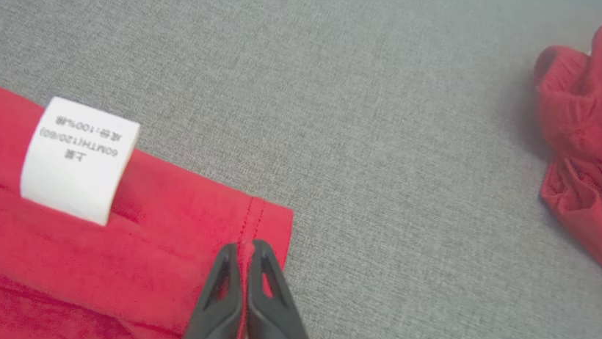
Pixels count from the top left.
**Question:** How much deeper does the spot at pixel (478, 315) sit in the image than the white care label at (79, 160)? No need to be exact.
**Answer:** Roughly 71 mm farther from the camera.

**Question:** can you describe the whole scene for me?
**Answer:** a gripper reaches in from the bottom edge towards some red cloth with a white printed tag on it. more bunched-up red cloth sits at the right edge. everything is lying on a plain grey textured surface.

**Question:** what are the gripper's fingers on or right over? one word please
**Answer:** fabric

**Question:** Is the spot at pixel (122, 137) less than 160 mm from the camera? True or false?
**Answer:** true

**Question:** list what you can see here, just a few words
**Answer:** red cloth, white tag, dark gripper fingers, grey surface

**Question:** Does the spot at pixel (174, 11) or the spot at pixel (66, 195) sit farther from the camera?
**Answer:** The farther one is the spot at pixel (174, 11).

